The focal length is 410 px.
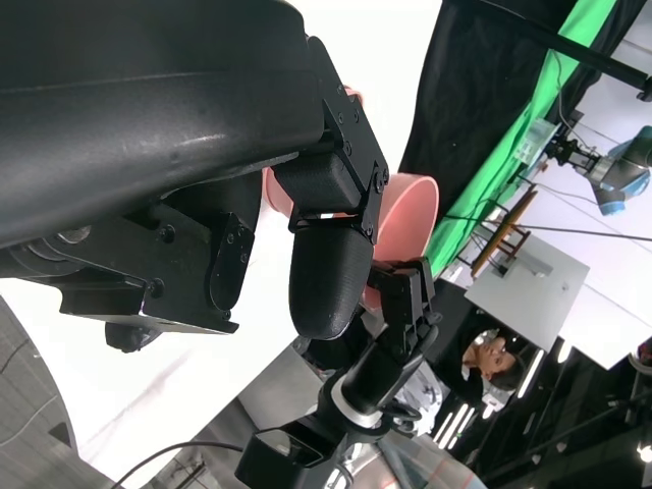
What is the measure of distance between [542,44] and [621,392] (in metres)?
3.390

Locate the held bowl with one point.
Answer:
(408,209)

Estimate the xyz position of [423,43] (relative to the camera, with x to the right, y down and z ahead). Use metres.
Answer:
(0.120, -0.265, 0.528)

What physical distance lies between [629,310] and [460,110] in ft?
5.899

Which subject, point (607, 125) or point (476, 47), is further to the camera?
point (607, 125)

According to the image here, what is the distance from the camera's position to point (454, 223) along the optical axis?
42.32 inches

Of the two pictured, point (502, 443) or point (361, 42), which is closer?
point (361, 42)

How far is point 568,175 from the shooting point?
1913 mm

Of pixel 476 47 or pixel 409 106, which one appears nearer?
pixel 409 106

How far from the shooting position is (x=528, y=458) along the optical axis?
340.9cm

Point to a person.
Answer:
(489,357)

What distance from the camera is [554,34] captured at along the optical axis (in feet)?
2.323

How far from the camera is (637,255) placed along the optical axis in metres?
1.919

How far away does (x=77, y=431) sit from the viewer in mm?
405

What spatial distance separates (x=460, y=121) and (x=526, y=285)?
90.2 centimetres

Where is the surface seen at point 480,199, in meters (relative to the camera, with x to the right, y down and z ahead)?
(0.396, -0.121, 1.075)

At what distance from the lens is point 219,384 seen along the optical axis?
65.6cm

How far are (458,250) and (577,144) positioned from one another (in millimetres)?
469

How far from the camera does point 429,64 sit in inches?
34.67
